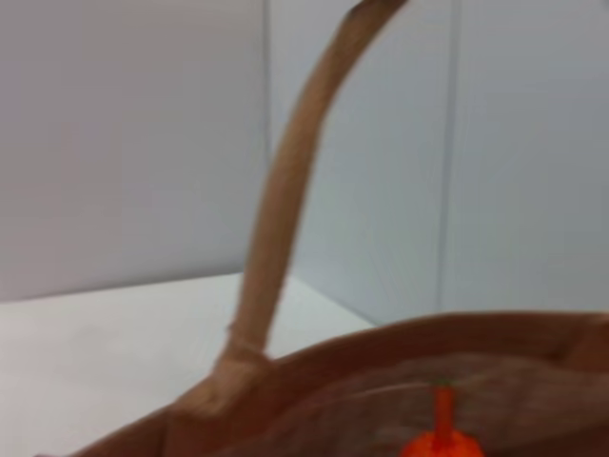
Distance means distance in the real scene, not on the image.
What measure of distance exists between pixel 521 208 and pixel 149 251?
59.4cm

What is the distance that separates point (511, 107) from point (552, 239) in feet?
0.384

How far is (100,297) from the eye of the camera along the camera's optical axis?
0.839 metres

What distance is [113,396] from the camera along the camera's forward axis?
0.577m

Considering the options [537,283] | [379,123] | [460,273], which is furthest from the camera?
[379,123]

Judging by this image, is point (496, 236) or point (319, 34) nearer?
point (496, 236)

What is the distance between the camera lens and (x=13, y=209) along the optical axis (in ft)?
2.620

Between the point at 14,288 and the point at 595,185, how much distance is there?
2.456 ft

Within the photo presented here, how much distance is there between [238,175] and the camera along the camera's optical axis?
94.7cm

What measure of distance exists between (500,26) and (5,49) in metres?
0.615

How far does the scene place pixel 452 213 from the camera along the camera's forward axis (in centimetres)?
58.7

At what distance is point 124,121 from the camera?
840 mm

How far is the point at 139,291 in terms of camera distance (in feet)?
2.839

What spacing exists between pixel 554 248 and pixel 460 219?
121 millimetres

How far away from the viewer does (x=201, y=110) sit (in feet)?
2.930

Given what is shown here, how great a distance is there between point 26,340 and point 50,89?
13.19 inches

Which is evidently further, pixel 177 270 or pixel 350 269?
pixel 177 270

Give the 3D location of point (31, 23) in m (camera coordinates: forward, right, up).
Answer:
(0.758, -0.364, 0.269)

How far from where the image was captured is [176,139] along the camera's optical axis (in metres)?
0.883

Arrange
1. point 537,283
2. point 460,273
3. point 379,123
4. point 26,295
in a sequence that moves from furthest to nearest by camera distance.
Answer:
point 26,295, point 379,123, point 460,273, point 537,283

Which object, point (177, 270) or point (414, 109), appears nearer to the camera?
point (414, 109)

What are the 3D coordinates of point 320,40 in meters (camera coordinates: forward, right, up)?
(0.780, 0.012, 0.255)

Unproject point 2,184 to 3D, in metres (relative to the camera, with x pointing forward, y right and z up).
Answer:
(0.785, -0.416, 0.062)
